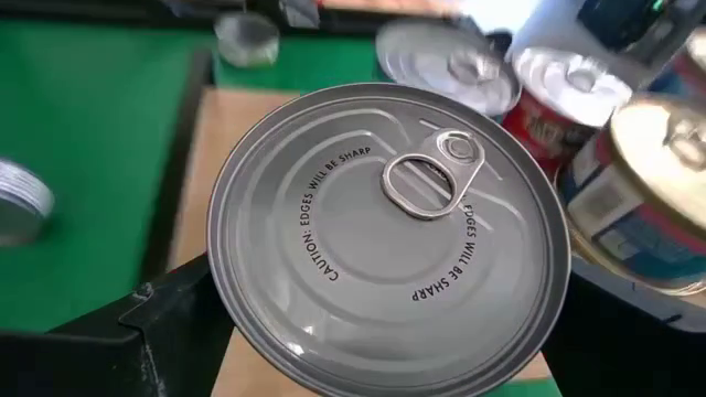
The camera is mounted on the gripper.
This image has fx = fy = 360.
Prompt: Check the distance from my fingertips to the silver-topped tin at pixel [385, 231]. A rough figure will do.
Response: The straight-line distance between the gripper tips and the silver-topped tin at pixel [385, 231] is 3 cm.

